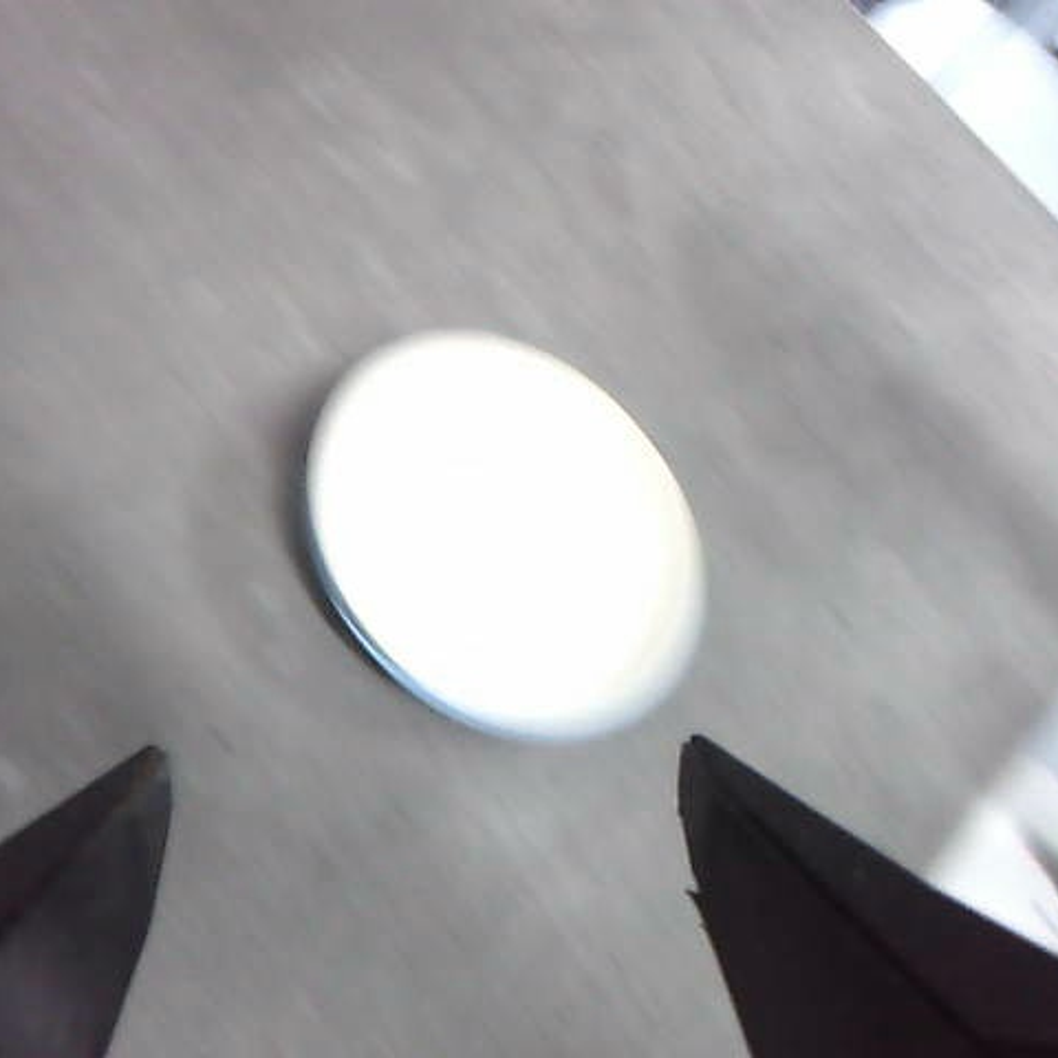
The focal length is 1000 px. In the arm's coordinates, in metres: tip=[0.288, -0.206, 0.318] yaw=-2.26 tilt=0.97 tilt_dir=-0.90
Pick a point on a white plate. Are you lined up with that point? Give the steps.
White plate: pixel (501, 532)
Going straight down, the gripper lands at: (199, 1053)
Offset right in the image ≈ 0.121 m
Offset up in the image ≈ 0.234 m
Image right, in the arm's axes = (cos(yaw), sin(yaw)) = (cos(-2.26), sin(-2.26)) = (-0.636, -0.772)
Image up, in the arm's axes = (-sin(yaw), cos(yaw)) = (0.772, -0.636)
Move = offset right × image right + offset up × image up = 0.121 × (-0.636, -0.772) + 0.234 × (0.772, -0.636) = (0.104, -0.242) m
New position = tip + move = (0.288, -0.206) + (0.104, -0.242) = (0.392, -0.448) m
Distance to move = √(0.104² + (-0.242)²) = 0.263 m
Lined up (within 0.02 m)? 0.263 ≥ 0.02, so no
